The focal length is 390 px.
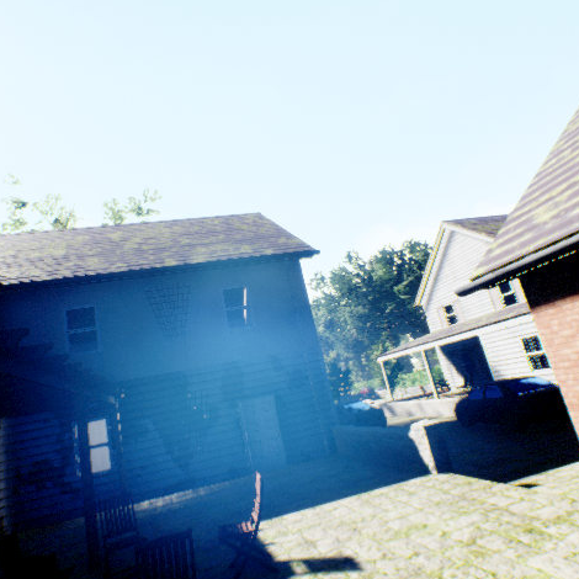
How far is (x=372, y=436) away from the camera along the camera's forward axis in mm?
10584

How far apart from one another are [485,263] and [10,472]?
12564mm

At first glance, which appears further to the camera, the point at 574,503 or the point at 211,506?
the point at 211,506

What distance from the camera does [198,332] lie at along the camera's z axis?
12734mm

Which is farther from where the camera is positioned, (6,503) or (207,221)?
(207,221)

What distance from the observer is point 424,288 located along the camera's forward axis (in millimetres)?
31422

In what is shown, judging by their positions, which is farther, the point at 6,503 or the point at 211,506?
the point at 6,503

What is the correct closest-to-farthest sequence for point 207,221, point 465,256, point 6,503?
point 6,503 → point 207,221 → point 465,256

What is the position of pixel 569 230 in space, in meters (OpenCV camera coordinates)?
(3.31, -0.68, 5.10)

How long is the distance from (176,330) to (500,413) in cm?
1131

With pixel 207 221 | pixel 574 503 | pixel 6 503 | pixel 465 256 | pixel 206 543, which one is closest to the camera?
pixel 574 503

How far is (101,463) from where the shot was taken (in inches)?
752

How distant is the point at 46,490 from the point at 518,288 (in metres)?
24.7

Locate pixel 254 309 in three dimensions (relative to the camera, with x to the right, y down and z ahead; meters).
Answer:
(-1.27, 0.73, 13.53)

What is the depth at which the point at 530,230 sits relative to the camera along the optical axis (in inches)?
238

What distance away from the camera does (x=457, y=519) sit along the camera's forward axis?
570 cm

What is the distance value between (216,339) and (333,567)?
28.7 ft

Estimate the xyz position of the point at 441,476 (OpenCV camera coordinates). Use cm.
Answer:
(297, 372, 803)

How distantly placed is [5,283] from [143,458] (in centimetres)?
676

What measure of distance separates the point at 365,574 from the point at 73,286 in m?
11.3

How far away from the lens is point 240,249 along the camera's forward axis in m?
14.6

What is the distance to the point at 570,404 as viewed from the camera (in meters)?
5.58

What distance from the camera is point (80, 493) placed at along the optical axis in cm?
1037
